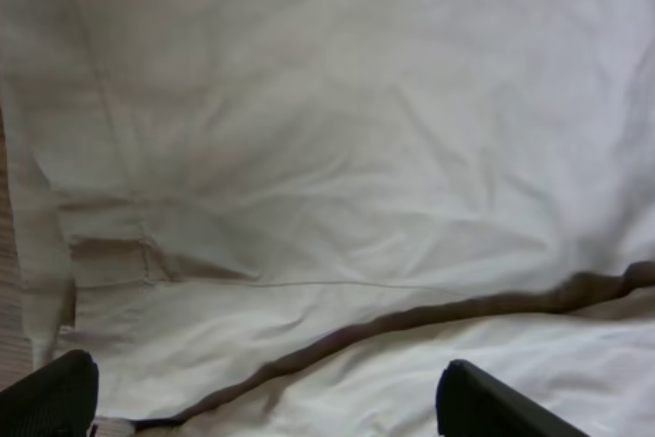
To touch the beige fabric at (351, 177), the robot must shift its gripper 3.1 centimetres right, 1.1 centimetres up and 9.1 centimetres forward.
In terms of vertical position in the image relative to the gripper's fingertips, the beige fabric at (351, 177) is further up.
